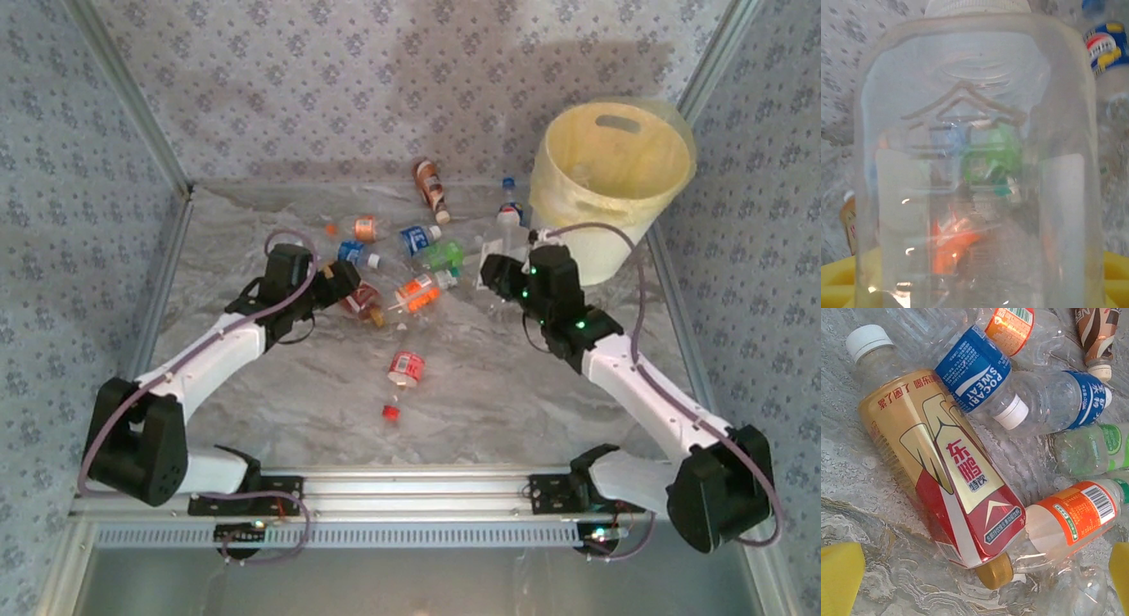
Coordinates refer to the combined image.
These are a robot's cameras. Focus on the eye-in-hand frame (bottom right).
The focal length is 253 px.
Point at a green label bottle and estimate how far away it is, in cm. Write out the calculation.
Location: (1101, 446)
Opposite edges: (1097, 424), (1109, 471)
Apparent size = sqrt((1109 - 1097)^2 + (471 - 424)^2) = 49 px
Real size ≈ 5.4 cm
Distance = focal length * real size / apparent size = 253 * 5.4 / 49 = 27.9 cm
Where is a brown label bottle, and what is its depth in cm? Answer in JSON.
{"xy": [1098, 334], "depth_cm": 35.3}
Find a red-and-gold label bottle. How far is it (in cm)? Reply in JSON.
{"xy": [948, 475], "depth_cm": 16.4}
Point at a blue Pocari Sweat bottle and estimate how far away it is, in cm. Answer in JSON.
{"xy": [972, 369], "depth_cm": 19.6}
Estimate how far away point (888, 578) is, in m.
0.19
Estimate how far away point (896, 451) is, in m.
0.17
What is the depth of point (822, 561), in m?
0.07
